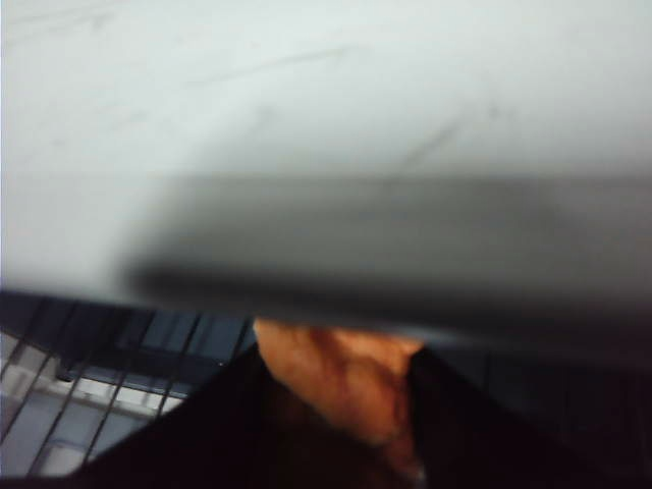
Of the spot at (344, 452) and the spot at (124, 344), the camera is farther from the spot at (124, 344).
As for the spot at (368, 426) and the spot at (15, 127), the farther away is the spot at (368, 426).
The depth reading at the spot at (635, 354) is 1.7 in.
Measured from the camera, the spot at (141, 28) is 2.4 in away.
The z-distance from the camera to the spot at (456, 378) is 3.8 in.
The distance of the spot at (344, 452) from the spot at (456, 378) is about 1.1 in.
